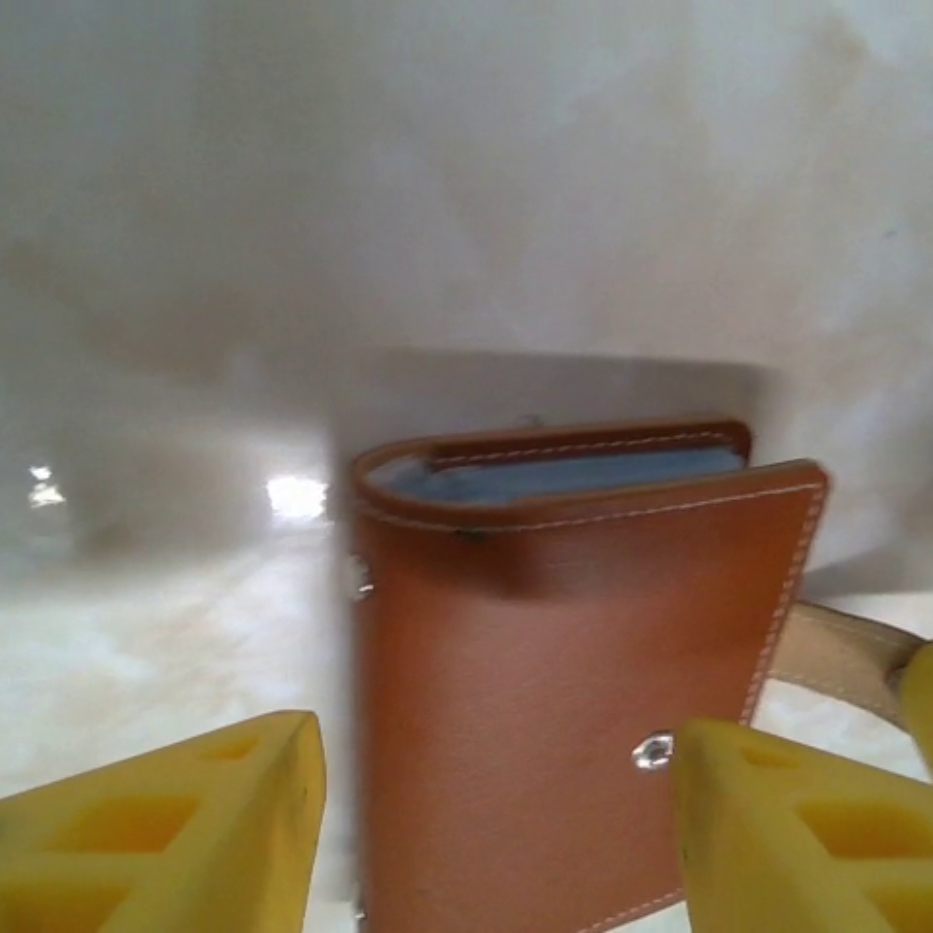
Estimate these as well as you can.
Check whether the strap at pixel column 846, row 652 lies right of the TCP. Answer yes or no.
Yes
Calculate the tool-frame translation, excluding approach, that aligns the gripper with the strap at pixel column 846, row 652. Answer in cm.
The gripper should go 7.3 centimetres to the right and 3.2 centimetres down.
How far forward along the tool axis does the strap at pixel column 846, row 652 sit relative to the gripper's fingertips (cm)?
5.8 centimetres more.
